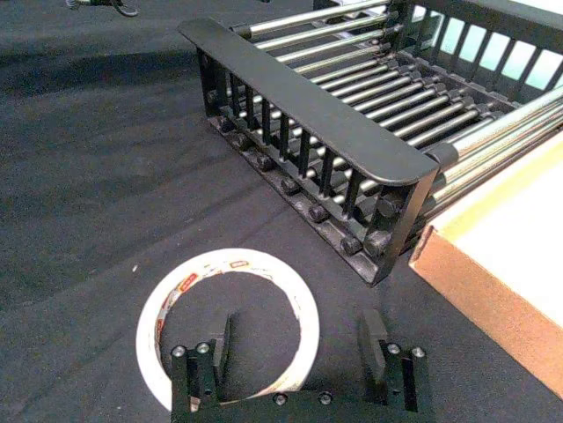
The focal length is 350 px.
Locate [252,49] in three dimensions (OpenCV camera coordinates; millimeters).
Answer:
(-20, -108, 223)

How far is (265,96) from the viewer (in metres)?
0.184

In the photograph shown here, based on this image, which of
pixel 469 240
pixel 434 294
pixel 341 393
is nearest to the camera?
pixel 341 393

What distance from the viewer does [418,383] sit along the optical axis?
0.471 feet

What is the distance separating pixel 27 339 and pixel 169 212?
107 millimetres

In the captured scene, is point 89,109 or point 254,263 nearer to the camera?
point 254,263

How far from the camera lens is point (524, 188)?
0.262 m

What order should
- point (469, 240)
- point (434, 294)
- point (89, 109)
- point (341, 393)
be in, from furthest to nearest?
point (89, 109) → point (469, 240) → point (434, 294) → point (341, 393)

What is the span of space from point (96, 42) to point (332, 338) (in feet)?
1.582

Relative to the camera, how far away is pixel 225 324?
171 mm

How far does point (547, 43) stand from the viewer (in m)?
0.277

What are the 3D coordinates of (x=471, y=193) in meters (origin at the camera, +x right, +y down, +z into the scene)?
(0.111, -0.014, 0.203)

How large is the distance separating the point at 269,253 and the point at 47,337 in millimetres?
129

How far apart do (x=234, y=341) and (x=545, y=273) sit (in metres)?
0.192

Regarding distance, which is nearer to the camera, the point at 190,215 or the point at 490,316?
the point at 490,316

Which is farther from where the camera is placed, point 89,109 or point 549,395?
point 89,109

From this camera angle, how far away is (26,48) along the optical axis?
1.415 ft

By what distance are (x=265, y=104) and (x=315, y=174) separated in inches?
2.34

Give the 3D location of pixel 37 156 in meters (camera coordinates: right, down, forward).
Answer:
(-0.204, -0.050, 0.284)

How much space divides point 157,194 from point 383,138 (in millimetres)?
172

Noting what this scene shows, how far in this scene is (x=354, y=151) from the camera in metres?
0.149

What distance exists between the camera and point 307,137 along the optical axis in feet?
0.705

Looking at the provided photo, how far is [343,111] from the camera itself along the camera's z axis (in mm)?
171
